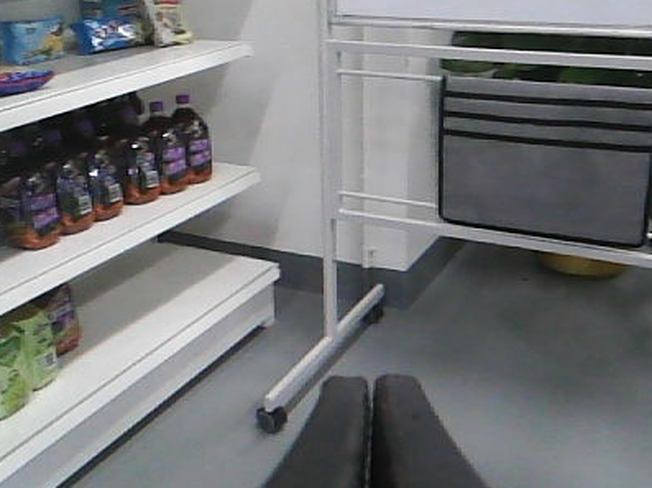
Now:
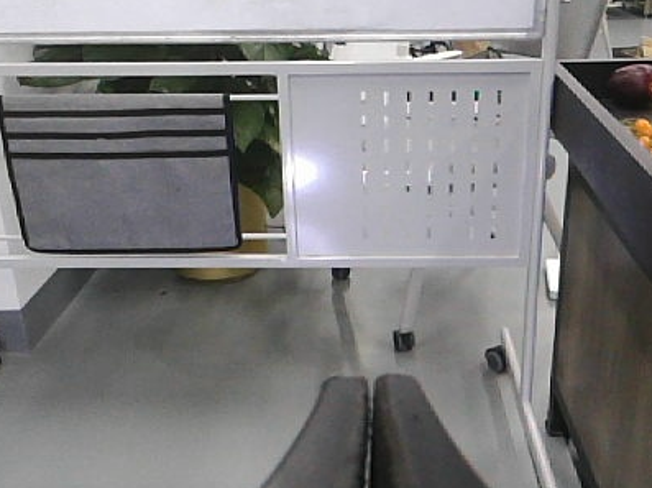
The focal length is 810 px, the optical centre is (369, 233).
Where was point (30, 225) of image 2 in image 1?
[447, 196]
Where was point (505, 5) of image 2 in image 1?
out of view
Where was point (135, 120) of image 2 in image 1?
[565, 109]
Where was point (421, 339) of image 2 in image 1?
out of view
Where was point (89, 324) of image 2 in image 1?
[457, 295]
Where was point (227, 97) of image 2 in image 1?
out of view
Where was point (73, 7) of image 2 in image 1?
out of view
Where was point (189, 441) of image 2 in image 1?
[553, 426]
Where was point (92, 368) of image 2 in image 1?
[461, 337]
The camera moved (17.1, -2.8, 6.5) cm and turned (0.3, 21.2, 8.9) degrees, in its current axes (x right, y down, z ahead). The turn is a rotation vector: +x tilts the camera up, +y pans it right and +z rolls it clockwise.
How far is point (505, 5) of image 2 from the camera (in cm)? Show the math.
Match in image 1: out of view, so can't triangulate
Depth by eye ≈ 133.2 cm
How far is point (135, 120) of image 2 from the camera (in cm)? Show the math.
Match in image 1: (565, 109)
Lens distortion: small
With the camera's turn undone = (565, 109) rotated by (-0.3, -21.2, -8.9) degrees = (241, 110)
Disparity in x = 241 − 135 = 106 px
Pixels from centre = 241 − 369 = -128 px
Depth = (focal length × move right − pixels from centre × move ahead) / disparity = (810 × 17.1 − (-128) × 6.5) / 106 = (13851 − (-832)) / 106 = 14683 / 106 = 138.5 cm
